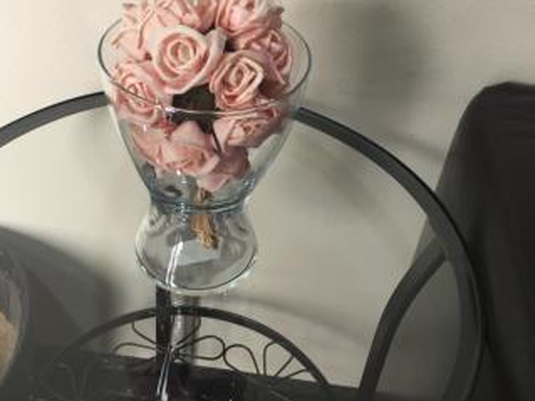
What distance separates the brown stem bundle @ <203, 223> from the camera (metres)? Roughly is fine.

The camera is 0.97 m from the brown stem bundle @ <203, 223>.

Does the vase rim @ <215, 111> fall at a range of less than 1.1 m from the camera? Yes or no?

yes

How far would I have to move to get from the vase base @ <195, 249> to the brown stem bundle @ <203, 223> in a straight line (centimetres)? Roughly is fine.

Best guess: 3 cm.

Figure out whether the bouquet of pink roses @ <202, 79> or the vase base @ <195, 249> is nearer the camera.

The bouquet of pink roses is the nearer one.

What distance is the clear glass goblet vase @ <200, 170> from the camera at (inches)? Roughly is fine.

Roughly 34 in.

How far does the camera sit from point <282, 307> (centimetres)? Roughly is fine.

About 107 cm from the camera.

